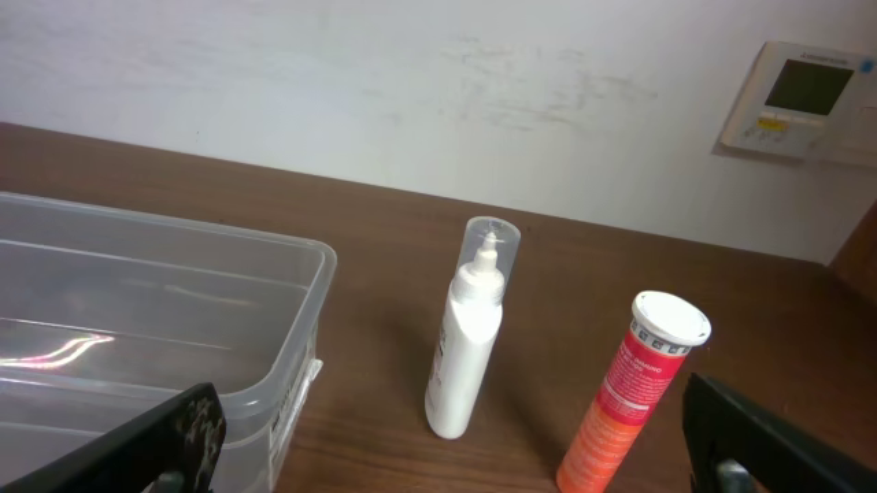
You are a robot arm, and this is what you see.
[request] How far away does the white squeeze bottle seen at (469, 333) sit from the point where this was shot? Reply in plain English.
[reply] The white squeeze bottle seen at (469, 333) is at a depth of 237 mm.
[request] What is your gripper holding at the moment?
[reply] My gripper doesn't appear to be holding anything.
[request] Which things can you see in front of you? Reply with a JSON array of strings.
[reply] ["clear plastic container", "white bottle with a clear cap", "red and orange tube with a white lid", "wall-mounted control panel with a screen", "brown wooden surface", "white wall", "black gripper fingers"]
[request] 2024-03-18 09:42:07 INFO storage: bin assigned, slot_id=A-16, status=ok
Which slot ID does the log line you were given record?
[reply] The log line records slot ID A-16.
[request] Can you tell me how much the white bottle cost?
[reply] I can't tell what the bottle cost from this photo.
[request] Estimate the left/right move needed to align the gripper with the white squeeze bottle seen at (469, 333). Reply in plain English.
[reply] With respect to the gripper tips, the lateral displacement of the white squeeze bottle seen at (469, 333) is 18 mm to the right.
